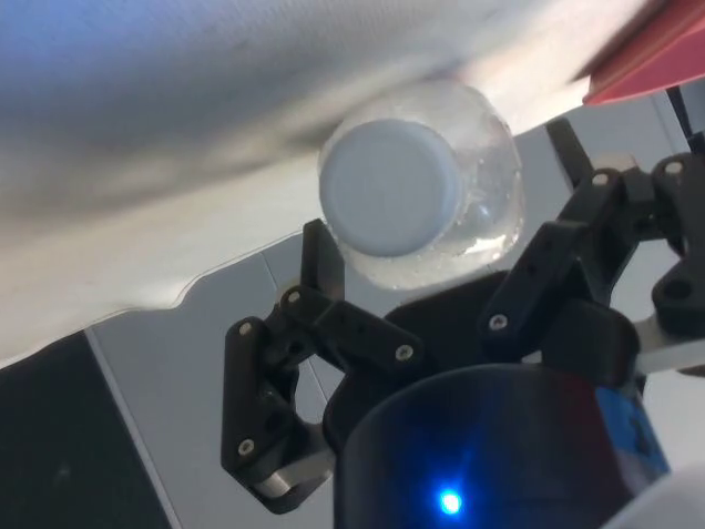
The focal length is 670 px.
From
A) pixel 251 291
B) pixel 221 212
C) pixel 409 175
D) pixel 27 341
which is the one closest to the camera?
pixel 409 175

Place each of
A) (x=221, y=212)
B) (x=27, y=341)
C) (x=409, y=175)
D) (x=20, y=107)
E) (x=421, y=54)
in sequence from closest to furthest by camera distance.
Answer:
(x=20, y=107) → (x=409, y=175) → (x=421, y=54) → (x=221, y=212) → (x=27, y=341)

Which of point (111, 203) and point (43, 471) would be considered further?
point (43, 471)

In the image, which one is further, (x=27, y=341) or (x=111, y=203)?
(x=27, y=341)

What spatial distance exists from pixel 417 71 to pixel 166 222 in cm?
13.3

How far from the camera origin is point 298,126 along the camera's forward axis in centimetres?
20.6

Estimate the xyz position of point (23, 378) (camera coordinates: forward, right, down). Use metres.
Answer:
(1.150, -0.557, 0.194)

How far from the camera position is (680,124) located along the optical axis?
1.14 meters

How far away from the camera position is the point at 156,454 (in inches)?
54.78

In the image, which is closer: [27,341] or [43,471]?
[27,341]

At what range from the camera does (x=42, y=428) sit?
115.4 cm

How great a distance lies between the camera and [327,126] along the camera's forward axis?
8.78 inches

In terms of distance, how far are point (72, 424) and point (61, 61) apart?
1265 mm

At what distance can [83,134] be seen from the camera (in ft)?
0.43

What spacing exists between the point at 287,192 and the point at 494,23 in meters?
0.18

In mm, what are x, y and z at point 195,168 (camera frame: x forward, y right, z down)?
(202, -47, -29)

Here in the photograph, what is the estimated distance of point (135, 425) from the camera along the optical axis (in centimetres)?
138.9

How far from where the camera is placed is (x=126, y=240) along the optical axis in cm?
28.7

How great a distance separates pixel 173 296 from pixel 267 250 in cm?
57.6

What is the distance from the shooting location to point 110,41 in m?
0.10

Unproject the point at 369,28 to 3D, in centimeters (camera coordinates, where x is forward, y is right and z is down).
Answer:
(14.3, 0.4, -4.9)

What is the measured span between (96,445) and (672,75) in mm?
1176

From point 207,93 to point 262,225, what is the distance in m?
0.34
